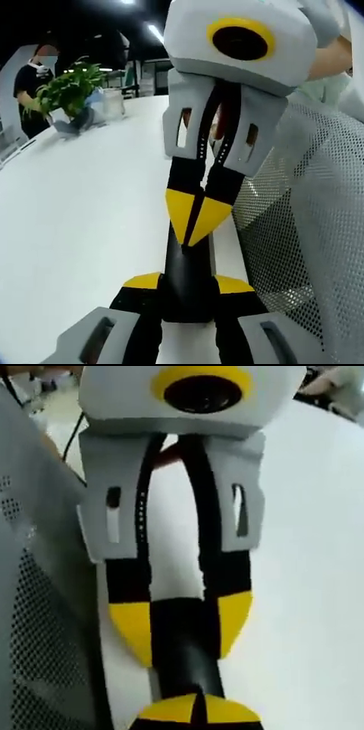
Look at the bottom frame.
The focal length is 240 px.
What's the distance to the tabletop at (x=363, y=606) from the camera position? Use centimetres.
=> It's about 18.2 centimetres away.
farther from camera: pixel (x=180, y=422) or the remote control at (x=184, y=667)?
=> The more distant is the remote control at (x=184, y=667).
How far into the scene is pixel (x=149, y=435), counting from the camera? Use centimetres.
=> Its depth is about 10.1 centimetres.
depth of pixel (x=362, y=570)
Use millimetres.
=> Depth: 209 millimetres.
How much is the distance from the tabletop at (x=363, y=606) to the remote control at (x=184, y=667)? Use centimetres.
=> The distance is about 19.1 centimetres.
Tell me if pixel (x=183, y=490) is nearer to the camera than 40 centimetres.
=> yes
